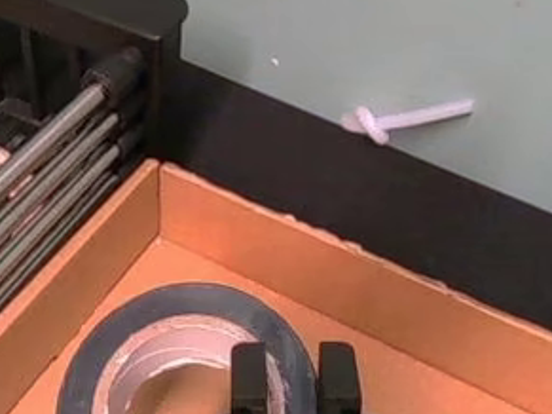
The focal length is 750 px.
Operator: Estimate the distance from the camera to point (150, 82). Use a full sentence.
Robot: The z-distance from the camera to point (150, 82) is 10.5 inches.
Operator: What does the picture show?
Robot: A roll of dark tape sits in an open orange-brown box, with a small pale knotted or looped object on a grey-green surface beyond a black strip and metal rods at the left.
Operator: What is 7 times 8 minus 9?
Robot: 7 times 8 minus 9 is 47.
Operator: Quick check: how far is point (116, 215) from the brown box at (452, 318)? Use a full sentence.
Robot: The estimated distance from the brown box at (452, 318) to point (116, 215) is 4.7 inches.
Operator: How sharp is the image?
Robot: It's a little soft and low in resolution, but the main objects are clear.
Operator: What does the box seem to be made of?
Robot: Cardboard
Operator: Where along the depth axis is point (211, 409), counting from the camera? Use a full sentence.
Robot: Point (211, 409) lies at roughly 10.0 inches from the camera.
